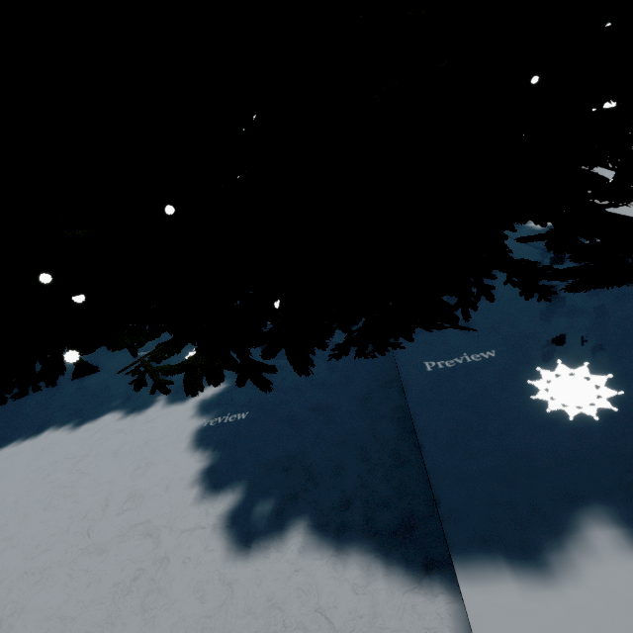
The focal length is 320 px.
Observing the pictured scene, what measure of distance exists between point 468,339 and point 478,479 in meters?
1.62

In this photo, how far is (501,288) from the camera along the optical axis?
400 cm

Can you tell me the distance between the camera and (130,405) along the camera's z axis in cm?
448

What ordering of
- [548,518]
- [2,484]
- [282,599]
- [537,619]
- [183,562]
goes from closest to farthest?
[537,619]
[548,518]
[282,599]
[183,562]
[2,484]

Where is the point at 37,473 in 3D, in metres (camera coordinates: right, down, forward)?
(-3.20, 1.80, 3.62)

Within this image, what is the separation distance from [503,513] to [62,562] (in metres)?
3.17

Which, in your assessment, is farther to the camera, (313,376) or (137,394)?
(137,394)

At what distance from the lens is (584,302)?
322 centimetres

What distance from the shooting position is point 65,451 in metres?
3.86

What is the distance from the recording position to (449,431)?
229cm

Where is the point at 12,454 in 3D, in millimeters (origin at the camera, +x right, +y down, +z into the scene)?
(-4050, 1837, 4215)

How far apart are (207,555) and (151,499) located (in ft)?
2.98

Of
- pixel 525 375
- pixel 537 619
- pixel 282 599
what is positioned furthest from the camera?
pixel 525 375

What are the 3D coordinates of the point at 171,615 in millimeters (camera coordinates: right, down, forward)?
(-860, 1776, 1879)

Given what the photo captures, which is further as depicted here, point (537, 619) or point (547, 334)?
point (547, 334)

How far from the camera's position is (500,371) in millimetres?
2693

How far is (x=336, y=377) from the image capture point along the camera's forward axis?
11.8ft

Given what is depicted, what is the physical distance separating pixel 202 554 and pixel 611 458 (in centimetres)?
262

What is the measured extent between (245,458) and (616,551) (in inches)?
97.4

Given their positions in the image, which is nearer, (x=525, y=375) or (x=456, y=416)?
(x=456, y=416)

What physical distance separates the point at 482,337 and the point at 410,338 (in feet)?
2.96

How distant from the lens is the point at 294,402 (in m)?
3.40

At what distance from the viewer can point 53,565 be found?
2.44 meters
